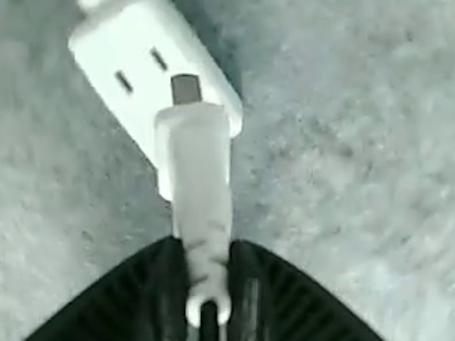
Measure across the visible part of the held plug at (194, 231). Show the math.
Actual size ~ 5.2 cm
Edges: (191, 75), (197, 326)
Size in the image = sqrt((197 - 191)**2 + (326 - 75)**2) = 251 px
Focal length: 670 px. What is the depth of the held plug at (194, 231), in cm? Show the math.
Distance = focal length * actual size / size in the image = 670 * 5.2 / 251 = 13.9 cm
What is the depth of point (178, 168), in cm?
12.9
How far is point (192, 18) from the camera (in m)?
0.196
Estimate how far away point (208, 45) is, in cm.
19.9
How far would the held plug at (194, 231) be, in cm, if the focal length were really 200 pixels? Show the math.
Distance = focal length * actual size / size in the image = 200 * 5.2 / 251 = 4.1 cm
